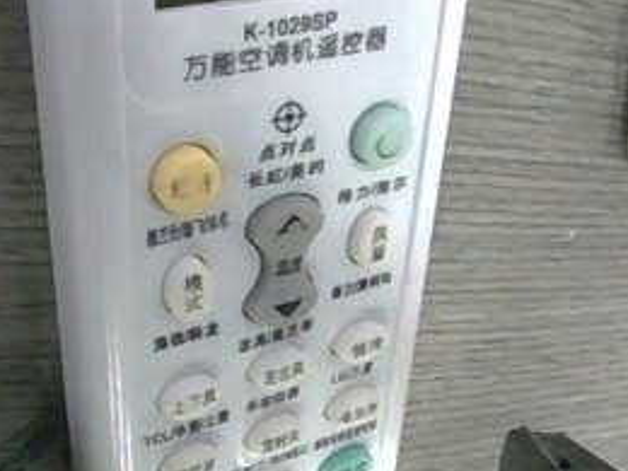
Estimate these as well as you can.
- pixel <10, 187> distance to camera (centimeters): 12.8
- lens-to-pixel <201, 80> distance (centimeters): 11.0
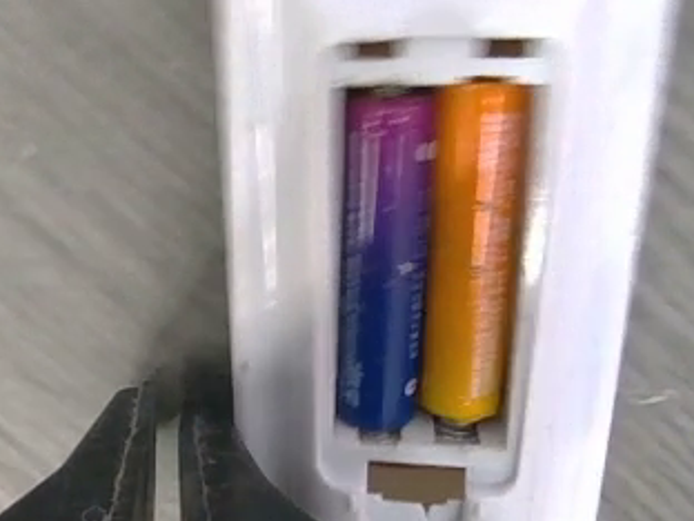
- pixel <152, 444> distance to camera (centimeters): 13.8
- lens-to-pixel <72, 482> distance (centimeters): 10.0
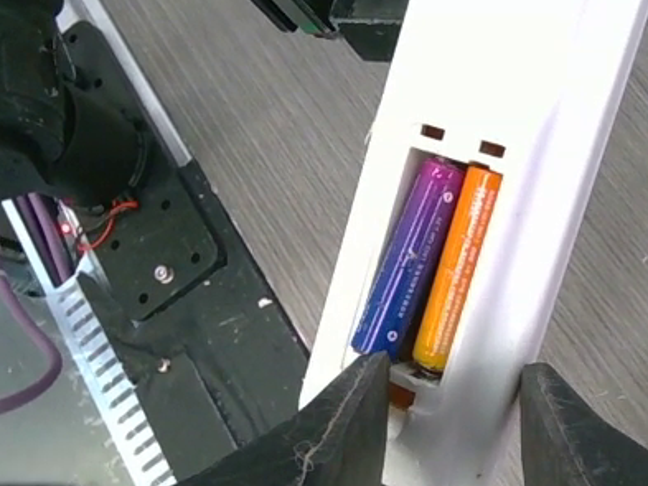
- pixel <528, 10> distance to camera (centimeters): 13.6
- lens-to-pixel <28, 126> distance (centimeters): 36.0
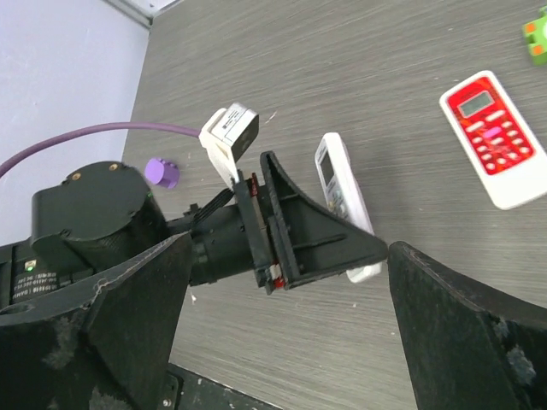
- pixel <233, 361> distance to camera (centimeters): 48.3
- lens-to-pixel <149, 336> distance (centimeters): 11.2
